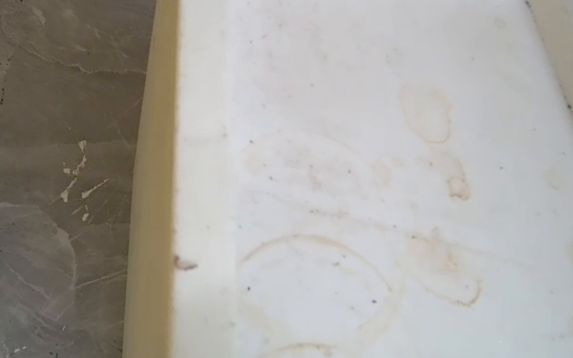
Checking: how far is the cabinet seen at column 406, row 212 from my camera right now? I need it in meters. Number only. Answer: 0.156
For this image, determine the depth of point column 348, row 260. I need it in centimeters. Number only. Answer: 13.7
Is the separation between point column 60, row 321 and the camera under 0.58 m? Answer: yes
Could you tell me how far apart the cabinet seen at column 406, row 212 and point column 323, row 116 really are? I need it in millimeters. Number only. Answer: 44
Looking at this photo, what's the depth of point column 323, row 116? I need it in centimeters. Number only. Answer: 15.2
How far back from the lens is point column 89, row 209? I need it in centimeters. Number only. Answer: 31.2
